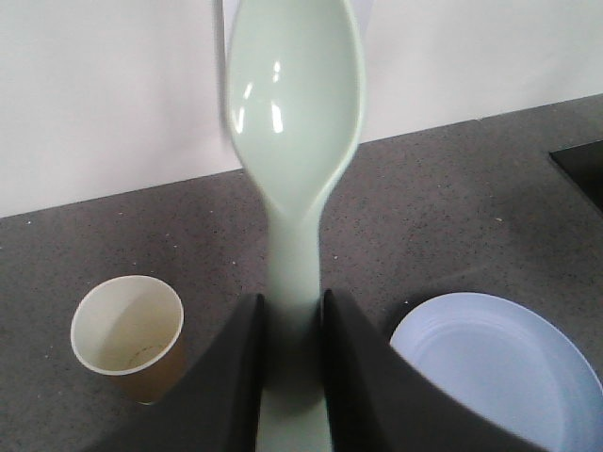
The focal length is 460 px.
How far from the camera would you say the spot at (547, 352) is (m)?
0.506 m

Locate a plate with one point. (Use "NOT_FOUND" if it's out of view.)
(504, 362)

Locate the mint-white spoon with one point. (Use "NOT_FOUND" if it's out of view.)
(294, 104)

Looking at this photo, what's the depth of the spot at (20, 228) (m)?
0.570 m

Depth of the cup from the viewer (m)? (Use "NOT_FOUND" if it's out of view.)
0.445 m

